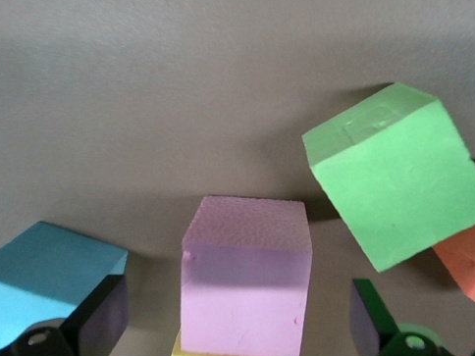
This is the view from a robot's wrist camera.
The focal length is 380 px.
Q1. Which appears later when sweeping across the photo from left to right, the purple block at <247, 247> or the light-blue cube at <31, 281>?
(1) the light-blue cube
(2) the purple block
A1. 2

Q2. Reading the photo left to right like a line of English text, do you come to the light-blue cube at <31, 281> after or before the photo's centre?
(1) before
(2) after
A2. 1

